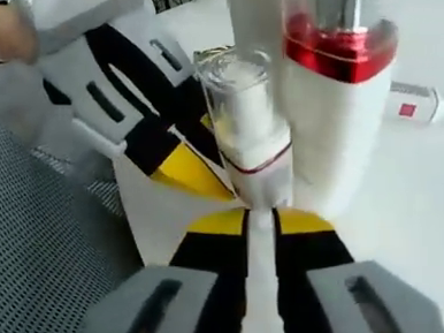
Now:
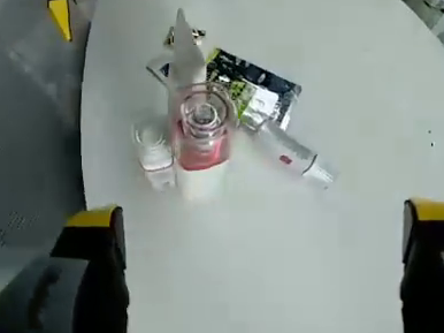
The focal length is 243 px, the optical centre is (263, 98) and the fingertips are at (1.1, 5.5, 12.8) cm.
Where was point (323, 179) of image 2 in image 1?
out of view
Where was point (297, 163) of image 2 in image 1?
[421, 107]
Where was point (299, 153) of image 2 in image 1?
[418, 93]
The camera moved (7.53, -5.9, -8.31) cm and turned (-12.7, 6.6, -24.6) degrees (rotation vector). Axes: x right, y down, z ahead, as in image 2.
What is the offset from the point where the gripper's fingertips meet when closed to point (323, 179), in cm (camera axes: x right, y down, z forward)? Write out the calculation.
Same point in image 1: out of view, so can't triangulate
Estimated depth ≈ 29.4 cm
Right of the camera ≈ 7.8 cm
Down from the camera ≈ 10.4 cm
Offset = (right, down, depth) − fingertips = (7.8, 10.4, 29.4) − (1.1, 5.5, 12.8) = (6.7, 4.9, 16.6) cm
Between the fingers? no
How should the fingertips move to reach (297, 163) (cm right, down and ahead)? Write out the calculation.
Same point in image 1: (421, 107)
Lens distortion: too large to triangulate
Estimated depth ≈ 29.0 cm
Right of the camera ≈ 4.2 cm
Down from the camera ≈ 7.9 cm
Offset = (right, down, depth) − fingertips = (4.2, 7.9, 29.0) − (1.1, 5.5, 12.8) = (3.1, 2.4, 16.2) cm
Between the fingers? no
